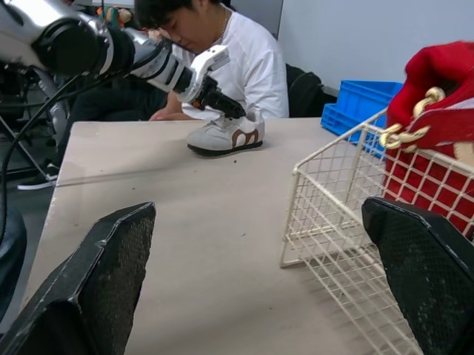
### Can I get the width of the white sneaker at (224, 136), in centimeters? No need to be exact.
That'd be about 7 centimeters.

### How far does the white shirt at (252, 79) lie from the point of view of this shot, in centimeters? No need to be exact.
86 centimeters or so.

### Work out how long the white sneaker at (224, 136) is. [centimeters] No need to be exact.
Approximately 14 centimeters.

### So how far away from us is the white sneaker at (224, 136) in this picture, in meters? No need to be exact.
Somewhere near 0.50 meters.

